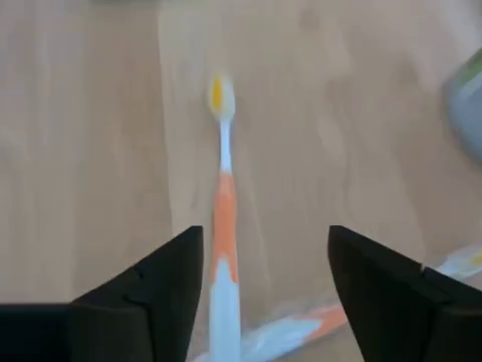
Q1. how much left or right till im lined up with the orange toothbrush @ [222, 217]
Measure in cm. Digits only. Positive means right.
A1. -1.7

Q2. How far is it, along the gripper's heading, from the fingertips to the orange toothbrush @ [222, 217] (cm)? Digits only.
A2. 5.7

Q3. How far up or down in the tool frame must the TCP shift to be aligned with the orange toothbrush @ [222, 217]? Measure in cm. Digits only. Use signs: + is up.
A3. -2.2

